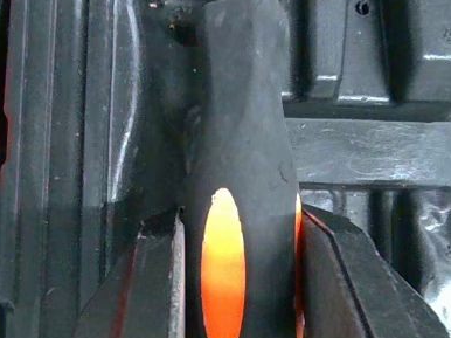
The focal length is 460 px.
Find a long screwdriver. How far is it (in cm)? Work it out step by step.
Position in the image: (243, 268)
Edges: (189, 174), (295, 174)
Span in the image = 295 − 189 = 106 px
Actual span ≈ 2.0 cm
Depth = focal length × actual span / span in the image = 460 × 2.0 / 106 = 8.7 cm
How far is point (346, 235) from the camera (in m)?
0.080
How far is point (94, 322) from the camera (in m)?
0.065
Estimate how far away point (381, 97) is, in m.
0.110
